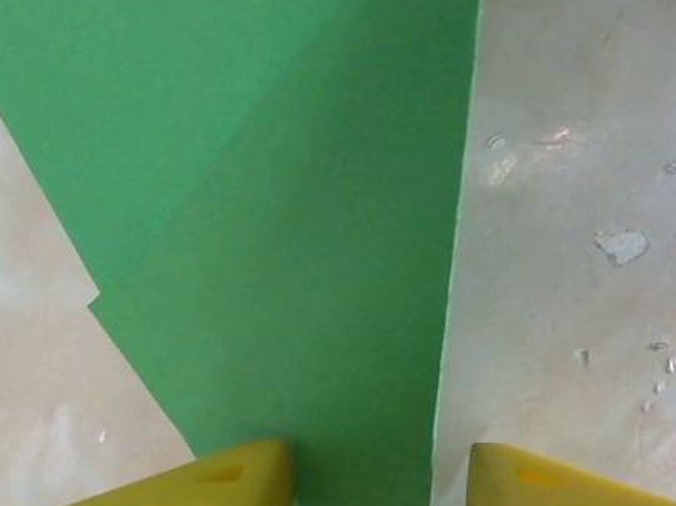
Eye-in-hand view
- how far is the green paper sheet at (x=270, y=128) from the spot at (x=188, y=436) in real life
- 0.06 m
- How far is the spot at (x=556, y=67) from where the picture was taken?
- 0.11 m
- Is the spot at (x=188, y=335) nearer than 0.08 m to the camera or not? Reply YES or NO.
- NO
